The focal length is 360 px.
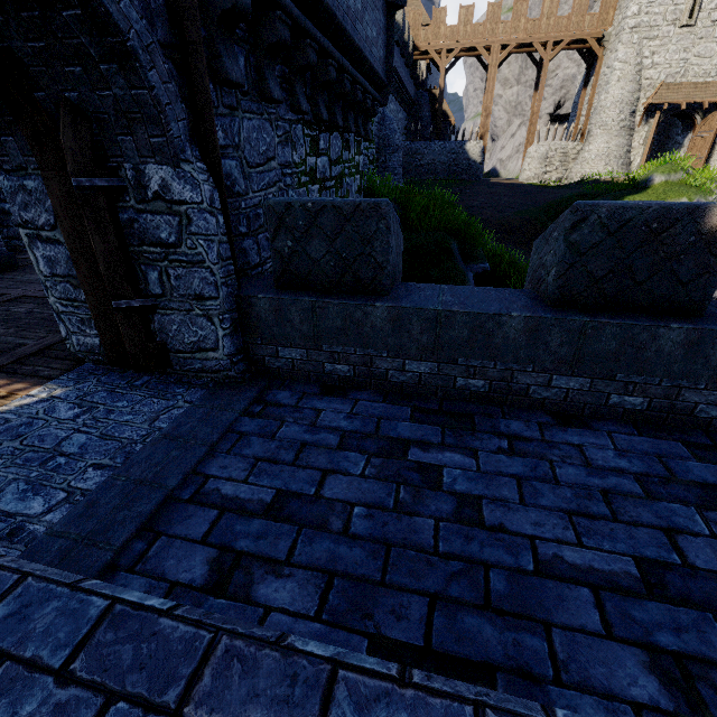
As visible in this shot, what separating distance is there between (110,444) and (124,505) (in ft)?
2.93

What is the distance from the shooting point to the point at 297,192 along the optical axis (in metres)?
5.96

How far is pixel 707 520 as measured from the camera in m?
2.64

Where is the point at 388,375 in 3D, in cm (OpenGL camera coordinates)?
(34, -20, -410)

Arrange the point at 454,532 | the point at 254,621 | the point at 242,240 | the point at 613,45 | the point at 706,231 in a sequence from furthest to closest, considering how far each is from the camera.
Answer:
the point at 613,45 → the point at 242,240 → the point at 706,231 → the point at 454,532 → the point at 254,621

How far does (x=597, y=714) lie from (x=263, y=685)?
1.72m

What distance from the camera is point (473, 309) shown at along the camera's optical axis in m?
3.58

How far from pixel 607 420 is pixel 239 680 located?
3.97 metres

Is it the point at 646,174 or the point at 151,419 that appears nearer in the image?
the point at 151,419

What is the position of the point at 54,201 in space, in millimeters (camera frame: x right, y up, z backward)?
(-3132, 1621, -3691)

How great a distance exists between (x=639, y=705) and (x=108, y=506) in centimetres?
341

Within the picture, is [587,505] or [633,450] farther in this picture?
[633,450]

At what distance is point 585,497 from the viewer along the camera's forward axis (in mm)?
2787

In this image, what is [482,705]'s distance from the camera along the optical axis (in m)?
0.93

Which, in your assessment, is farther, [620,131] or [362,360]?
[620,131]

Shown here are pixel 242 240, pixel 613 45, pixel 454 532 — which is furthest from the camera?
pixel 613 45

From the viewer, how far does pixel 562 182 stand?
30.7 meters

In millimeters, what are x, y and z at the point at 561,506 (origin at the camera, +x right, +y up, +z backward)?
(1544, -1127, -2723)

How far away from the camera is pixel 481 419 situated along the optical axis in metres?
3.70

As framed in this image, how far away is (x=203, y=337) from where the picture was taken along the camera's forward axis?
4.05 metres

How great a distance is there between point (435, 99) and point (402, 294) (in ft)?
152

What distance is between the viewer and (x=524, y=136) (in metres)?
56.1

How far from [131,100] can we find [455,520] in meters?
4.26
